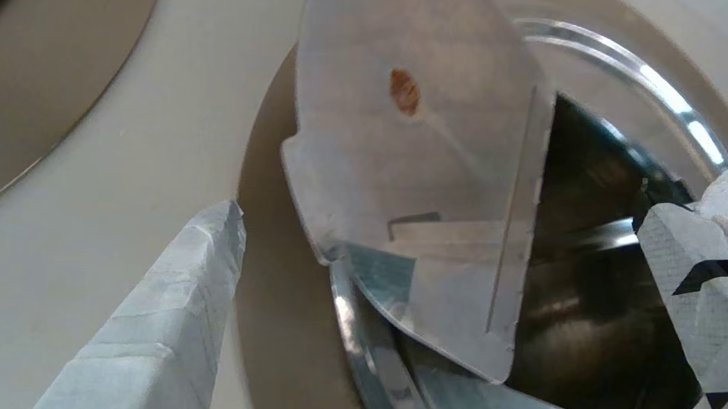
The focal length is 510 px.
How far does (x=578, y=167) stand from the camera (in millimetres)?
224

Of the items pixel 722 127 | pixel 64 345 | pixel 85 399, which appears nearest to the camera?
pixel 85 399

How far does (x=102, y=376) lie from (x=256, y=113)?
115 millimetres

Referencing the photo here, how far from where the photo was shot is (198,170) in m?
0.161

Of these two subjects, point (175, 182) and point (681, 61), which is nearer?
point (175, 182)

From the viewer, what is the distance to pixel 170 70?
0.553ft

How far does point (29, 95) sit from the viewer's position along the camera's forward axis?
149 millimetres

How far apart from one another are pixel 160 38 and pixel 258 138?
0.045m

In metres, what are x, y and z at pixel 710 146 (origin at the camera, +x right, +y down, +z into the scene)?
(0.180, -0.030, 0.251)

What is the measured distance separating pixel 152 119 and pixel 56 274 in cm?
5.3

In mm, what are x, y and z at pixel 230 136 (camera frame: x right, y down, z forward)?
(-43, -22, 169)

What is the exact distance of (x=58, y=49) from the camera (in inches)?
6.16

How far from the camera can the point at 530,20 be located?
0.226m

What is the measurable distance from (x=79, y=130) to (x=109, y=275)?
43mm

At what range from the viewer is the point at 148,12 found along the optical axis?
17.2 centimetres

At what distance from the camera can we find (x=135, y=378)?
7.3 cm

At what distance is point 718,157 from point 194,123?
0.253 m

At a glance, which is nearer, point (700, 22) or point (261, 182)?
point (261, 182)

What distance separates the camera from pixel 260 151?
166 mm

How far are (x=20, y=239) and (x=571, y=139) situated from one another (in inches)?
8.14

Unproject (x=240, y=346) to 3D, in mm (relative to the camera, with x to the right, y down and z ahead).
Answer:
(-35, 41, 146)

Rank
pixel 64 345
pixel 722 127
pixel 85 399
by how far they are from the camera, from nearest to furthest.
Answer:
pixel 85 399 → pixel 64 345 → pixel 722 127

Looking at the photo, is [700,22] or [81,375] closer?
[81,375]
